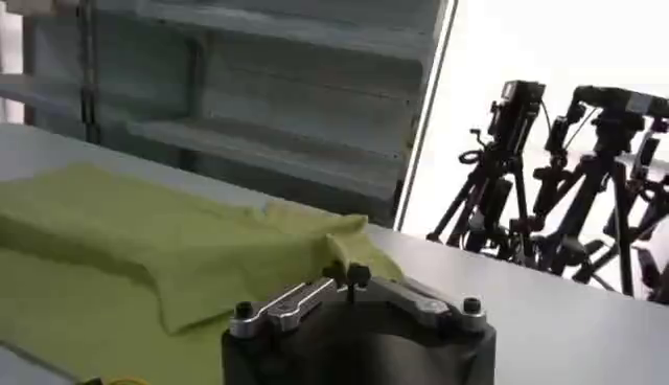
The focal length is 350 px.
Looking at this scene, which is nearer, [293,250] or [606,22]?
[293,250]

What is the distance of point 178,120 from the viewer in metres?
1.293

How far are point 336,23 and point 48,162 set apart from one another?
1.007 m

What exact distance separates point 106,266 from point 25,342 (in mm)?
94

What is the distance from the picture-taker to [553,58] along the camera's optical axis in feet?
4.021

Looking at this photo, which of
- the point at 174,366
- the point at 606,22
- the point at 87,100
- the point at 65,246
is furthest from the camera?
the point at 606,22

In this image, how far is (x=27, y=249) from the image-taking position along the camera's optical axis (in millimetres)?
317

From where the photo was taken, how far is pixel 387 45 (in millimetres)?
848

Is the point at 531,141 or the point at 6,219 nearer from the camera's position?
the point at 6,219

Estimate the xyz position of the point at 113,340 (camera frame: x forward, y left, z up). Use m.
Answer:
(0.236, 0.155, -0.097)

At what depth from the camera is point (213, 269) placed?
0.321 metres

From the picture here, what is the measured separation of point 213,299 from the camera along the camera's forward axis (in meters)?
0.293

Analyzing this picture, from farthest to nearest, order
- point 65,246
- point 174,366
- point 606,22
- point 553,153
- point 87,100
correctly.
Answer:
1. point 606,22
2. point 87,100
3. point 553,153
4. point 65,246
5. point 174,366

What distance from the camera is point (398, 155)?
1263 mm

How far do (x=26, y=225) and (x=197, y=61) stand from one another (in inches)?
47.78

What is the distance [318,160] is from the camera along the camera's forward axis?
42.25 inches

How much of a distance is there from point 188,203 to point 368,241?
0.247 meters

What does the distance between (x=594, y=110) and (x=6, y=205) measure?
1.300m

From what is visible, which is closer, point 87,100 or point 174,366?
point 174,366

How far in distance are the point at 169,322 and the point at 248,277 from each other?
0.079 meters

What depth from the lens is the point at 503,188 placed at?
2.828 feet

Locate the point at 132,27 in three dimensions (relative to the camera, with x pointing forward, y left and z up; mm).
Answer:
(1127, 679, 563)

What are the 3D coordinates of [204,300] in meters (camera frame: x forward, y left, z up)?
(0.289, 0.113, -0.085)
